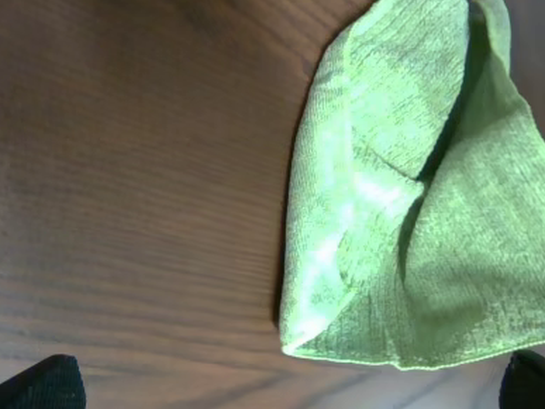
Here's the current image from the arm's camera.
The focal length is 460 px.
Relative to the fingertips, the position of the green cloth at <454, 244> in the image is higher.
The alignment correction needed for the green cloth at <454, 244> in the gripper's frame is 11.5 centimeters right and 8.3 centimeters down.
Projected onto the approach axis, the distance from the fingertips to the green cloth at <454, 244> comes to 19.7 centimeters.
